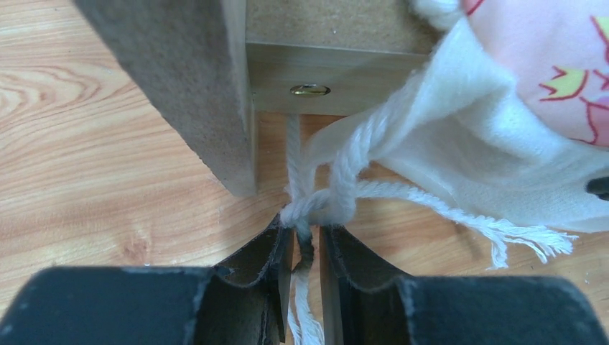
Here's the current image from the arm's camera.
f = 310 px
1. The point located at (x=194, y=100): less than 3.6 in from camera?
yes
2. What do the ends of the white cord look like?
They are frayed into loose strands.
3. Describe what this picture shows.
A dark gripper is at a knot in white cord next to a grey post and frame, with white and pink fabric nearby, all above a wooden surface.
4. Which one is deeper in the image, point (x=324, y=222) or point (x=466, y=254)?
point (x=466, y=254)
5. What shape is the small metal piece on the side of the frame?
An oval ring
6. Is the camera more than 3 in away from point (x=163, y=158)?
yes
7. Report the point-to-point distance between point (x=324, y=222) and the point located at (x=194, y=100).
3.2 in
